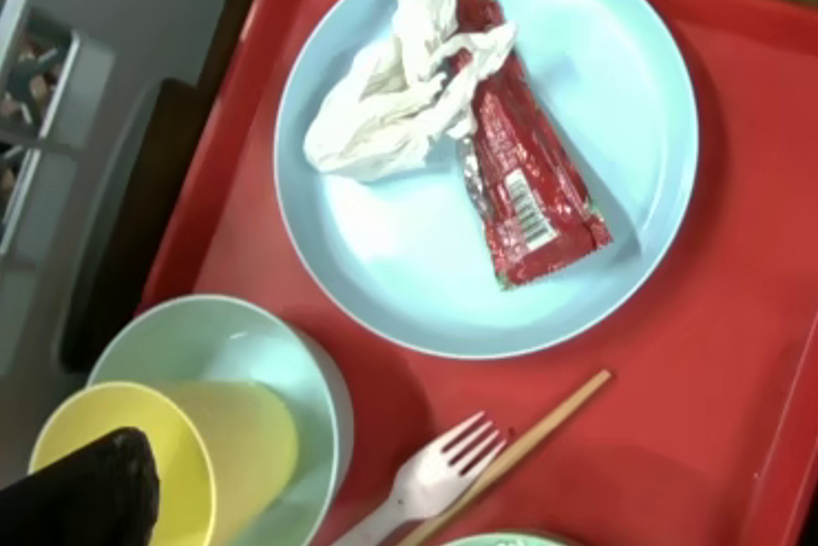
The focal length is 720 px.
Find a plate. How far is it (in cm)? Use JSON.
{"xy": [390, 239], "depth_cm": 32.5}
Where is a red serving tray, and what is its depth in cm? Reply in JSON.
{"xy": [668, 480], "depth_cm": 29.2}
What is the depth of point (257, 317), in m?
0.293
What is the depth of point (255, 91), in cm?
34.8
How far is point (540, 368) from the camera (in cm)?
30.8
